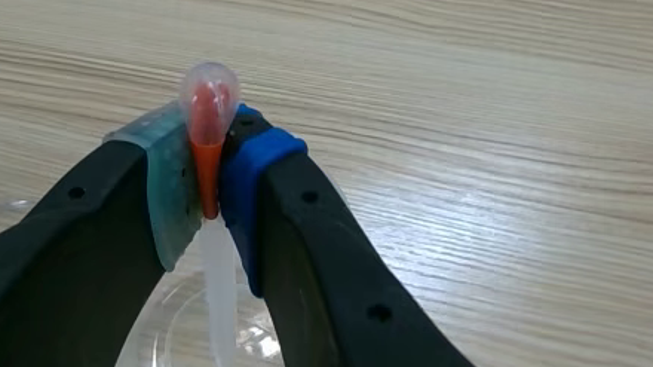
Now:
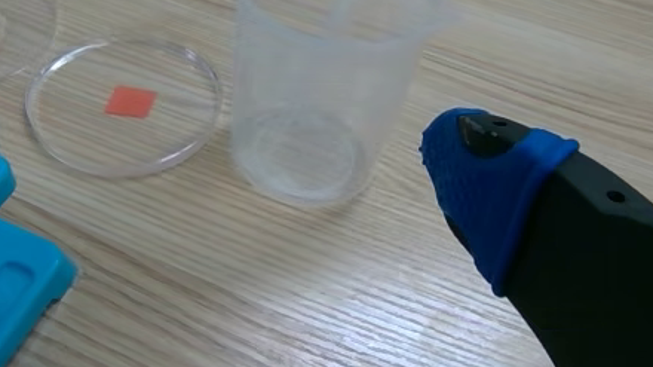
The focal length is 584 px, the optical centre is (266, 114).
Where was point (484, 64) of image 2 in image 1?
[443, 136]
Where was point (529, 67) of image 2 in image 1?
[499, 127]
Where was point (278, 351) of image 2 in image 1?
out of view
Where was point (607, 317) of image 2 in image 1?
on the gripper
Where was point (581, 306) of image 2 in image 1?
on the gripper
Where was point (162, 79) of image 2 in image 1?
hidden
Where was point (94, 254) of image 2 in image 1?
out of view
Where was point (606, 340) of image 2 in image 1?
on the gripper
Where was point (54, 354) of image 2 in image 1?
out of view
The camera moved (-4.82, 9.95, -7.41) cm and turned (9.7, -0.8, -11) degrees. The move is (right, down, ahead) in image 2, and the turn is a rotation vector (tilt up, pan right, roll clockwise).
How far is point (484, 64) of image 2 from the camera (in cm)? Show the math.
In image 1: (443, 136)
Lens distortion: small
Corrected for the turn = (443, 136) rotated by (-9.7, 0.8, 11) degrees = (439, 272)
Disparity in y = 272 - 64 = 208 px
Pixels from centre = 272 - 114 = 158 px
Depth = (focal length · move down - pixels from centre · move ahead) / disparity = (584 · 9.95 - 158 · (-7.41)) / 208 = (5810.8 - (-1170.78)) / 208 = 6981.58 / 208 = 33.6 cm
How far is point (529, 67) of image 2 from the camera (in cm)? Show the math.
In image 1: (499, 127)
Lens distortion: small
Corrected for the turn = (499, 127) rotated by (-9.7, 0.8, 11) degrees = (498, 274)
Disparity in y = 274 - 67 = 207 px
Pixels from centre = 274 - 114 = 160 px
Depth = (focal length · move down - pixels from centre · move ahead) / disparity = (584 · 9.95 - 160 · (-7.41)) / 207 = (5810.8 - (-1185.6)) / 207 = 6996.4 / 207 = 33.8 cm
